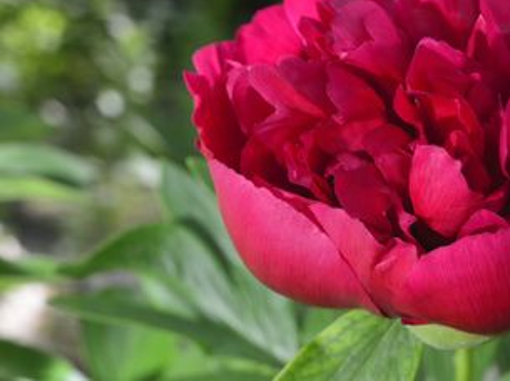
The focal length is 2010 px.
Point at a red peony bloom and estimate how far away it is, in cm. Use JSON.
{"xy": [433, 129], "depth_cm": 46.3}
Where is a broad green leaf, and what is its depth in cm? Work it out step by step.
Location: (199, 283)
Endpoints: (111, 239), (295, 330)
Apparent size = sqrt((295 - 111)^2 + (330 - 239)^2) = 205 px
True size ≈ 6.2 cm
Distance = focal length * true size / apparent size = 2010 * 6.2 / 205 = 60.8 cm
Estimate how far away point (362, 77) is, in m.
0.465
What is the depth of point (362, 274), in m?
0.458
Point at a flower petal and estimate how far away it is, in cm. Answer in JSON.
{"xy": [499, 271], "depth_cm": 44.8}
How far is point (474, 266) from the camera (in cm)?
44.8
